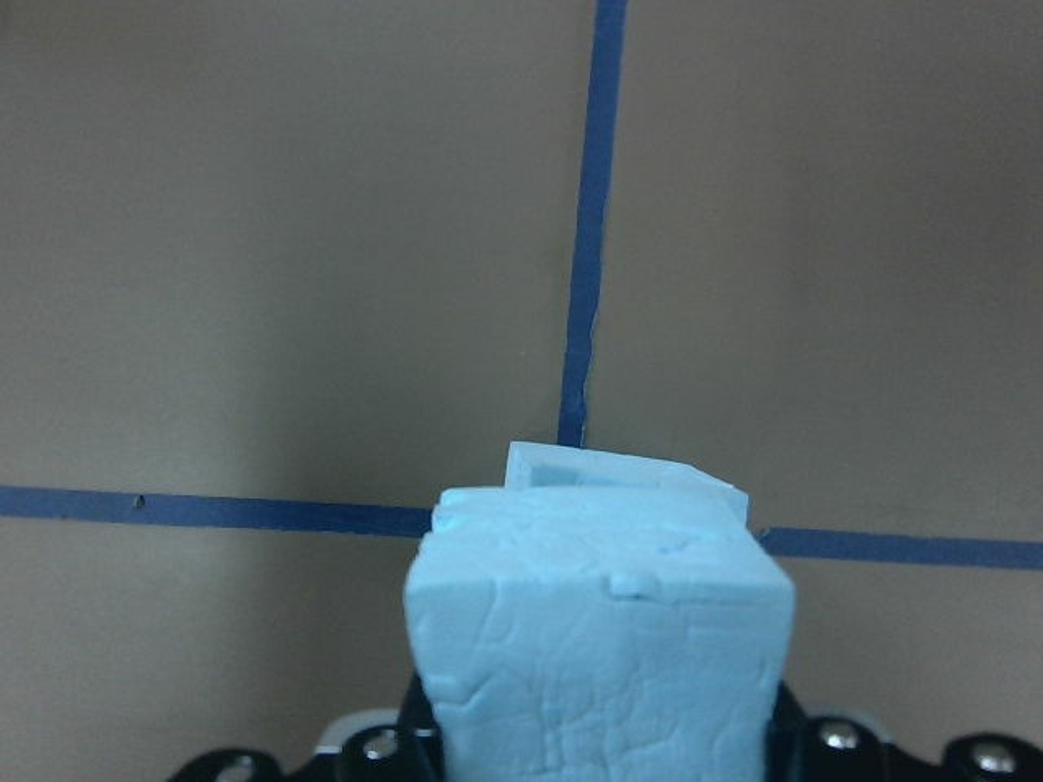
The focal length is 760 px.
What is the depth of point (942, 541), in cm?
26.3
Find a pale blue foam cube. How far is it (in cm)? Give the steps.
Location: (602, 654)
Opposite edges: (406, 611), (794, 611)
Apparent size = 794 - 406 = 388 px
Physical size ≈ 6.1 cm
Depth = focal length × physical size / apparent size = 760 × 6.1 / 388 = 11.9 cm
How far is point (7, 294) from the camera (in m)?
0.239
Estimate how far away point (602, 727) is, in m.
0.119
